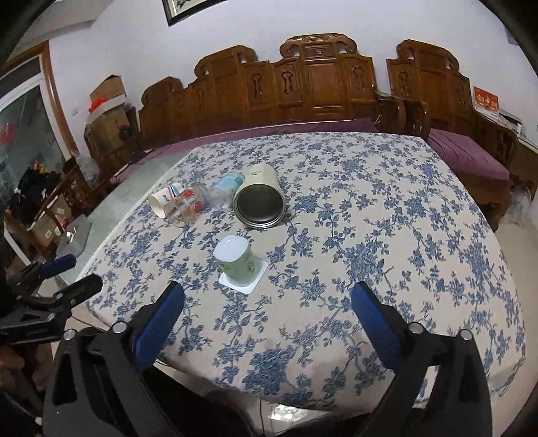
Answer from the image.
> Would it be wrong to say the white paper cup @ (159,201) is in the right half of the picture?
yes
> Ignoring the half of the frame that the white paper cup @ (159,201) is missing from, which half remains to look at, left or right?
left
